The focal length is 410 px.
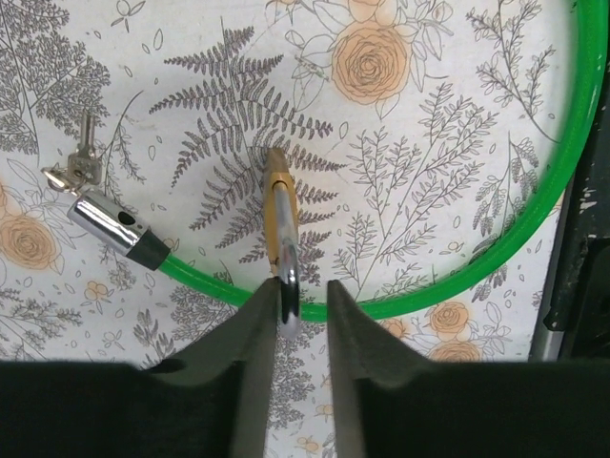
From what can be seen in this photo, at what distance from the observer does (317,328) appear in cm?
28.7

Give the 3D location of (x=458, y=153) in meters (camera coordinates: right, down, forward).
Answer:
(0.087, -0.043, 0.230)

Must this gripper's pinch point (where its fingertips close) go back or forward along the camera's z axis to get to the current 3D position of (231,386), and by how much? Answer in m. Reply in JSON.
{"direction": "back", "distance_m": 0.073}

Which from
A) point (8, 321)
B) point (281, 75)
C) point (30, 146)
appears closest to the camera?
point (281, 75)

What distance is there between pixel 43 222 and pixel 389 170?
21.5cm

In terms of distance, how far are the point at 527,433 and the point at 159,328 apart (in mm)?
291

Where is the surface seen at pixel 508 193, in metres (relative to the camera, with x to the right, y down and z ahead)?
(0.120, -0.021, 0.239)

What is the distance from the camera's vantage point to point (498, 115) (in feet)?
0.722

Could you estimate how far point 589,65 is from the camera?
7.86 inches

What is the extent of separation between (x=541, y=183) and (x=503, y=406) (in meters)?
0.239

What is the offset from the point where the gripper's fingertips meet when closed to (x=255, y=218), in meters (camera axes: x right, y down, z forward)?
(-0.029, -0.026, 0.102)

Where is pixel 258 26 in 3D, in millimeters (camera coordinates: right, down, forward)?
(-23, -101, 204)

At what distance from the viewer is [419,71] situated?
0.211 meters

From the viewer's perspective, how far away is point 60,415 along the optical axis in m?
0.032

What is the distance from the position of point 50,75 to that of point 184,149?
7.7 cm

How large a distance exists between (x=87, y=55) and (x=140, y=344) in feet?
0.636

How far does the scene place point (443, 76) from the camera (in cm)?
21.2

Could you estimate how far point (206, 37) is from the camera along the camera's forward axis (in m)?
0.207

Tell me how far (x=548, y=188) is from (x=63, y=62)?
0.272m

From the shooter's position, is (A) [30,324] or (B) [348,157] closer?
(B) [348,157]

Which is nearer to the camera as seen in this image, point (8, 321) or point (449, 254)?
point (449, 254)

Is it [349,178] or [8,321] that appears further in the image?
[8,321]

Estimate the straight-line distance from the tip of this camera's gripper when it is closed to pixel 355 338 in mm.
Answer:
55

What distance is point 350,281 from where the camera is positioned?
269 mm

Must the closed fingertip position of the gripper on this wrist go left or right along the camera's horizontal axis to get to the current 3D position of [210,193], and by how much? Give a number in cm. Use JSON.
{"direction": "left", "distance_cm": 5.5}

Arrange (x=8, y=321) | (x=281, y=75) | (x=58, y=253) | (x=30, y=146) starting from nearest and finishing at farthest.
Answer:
(x=281, y=75) < (x=30, y=146) < (x=58, y=253) < (x=8, y=321)

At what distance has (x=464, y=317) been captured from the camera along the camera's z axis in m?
0.280
